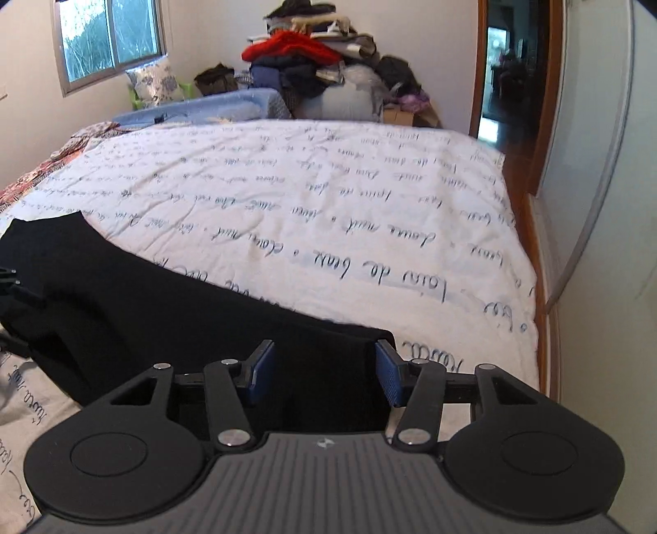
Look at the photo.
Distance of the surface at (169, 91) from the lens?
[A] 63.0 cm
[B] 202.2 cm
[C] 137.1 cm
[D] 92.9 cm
B

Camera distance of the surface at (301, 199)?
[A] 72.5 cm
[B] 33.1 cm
B

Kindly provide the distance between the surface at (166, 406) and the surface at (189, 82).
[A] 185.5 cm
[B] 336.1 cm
B

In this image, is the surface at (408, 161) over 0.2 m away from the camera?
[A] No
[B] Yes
B

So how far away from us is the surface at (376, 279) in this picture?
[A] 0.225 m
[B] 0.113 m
A

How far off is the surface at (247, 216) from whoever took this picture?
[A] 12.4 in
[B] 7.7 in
A

